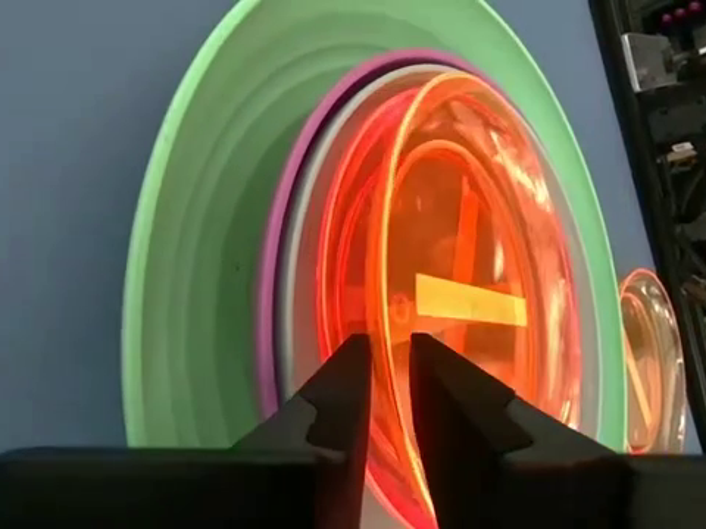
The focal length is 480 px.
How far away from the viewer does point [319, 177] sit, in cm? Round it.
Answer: Approximately 12 centimetres.
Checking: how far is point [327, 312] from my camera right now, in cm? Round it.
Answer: Roughly 12 centimetres.
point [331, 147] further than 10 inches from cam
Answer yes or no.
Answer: no
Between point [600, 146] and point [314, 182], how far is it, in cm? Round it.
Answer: It's about 34 centimetres.
